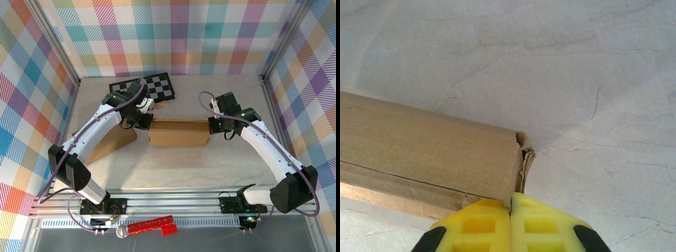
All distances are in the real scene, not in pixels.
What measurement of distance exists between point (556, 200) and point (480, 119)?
144 millimetres

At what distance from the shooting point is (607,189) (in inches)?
10.06

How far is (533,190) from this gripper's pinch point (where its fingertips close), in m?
0.18

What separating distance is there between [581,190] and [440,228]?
23.3 centimetres

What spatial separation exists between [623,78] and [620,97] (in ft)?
0.08

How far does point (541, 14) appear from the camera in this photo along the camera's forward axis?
27.6 centimetres

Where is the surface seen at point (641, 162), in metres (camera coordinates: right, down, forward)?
(0.168, 0.044, 0.253)

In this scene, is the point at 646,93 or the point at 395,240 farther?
the point at 395,240

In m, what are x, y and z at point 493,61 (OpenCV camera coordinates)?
(-0.016, -0.088, 0.280)

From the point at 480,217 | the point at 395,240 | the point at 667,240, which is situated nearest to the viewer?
the point at 480,217

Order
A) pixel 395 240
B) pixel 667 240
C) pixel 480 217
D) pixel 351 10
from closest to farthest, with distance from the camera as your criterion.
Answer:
pixel 480 217, pixel 667 240, pixel 395 240, pixel 351 10

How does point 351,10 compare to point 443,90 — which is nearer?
point 443,90

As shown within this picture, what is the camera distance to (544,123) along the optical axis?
0.27 metres

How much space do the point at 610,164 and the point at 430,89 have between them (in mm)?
259

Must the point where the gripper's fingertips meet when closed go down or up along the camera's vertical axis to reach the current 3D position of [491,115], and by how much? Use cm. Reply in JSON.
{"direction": "up", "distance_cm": 5.0}

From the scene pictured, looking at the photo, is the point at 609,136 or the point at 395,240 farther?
the point at 395,240

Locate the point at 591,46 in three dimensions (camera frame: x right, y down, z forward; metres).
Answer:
(0.111, -0.104, 0.267)

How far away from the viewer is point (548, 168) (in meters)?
0.27

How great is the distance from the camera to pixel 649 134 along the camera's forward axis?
0.831 feet

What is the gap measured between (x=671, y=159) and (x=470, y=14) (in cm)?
32.2

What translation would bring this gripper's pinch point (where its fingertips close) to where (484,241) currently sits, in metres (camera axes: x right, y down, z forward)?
(-0.008, -0.002, -0.034)

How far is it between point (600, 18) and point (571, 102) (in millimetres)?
116

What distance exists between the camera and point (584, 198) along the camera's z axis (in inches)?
10.16

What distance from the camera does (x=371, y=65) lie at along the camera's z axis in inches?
11.82

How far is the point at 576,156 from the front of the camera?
0.26 m

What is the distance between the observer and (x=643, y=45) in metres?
0.26

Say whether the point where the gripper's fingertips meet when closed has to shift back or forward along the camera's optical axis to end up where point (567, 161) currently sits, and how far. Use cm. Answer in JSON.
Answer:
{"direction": "forward", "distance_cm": 17.0}
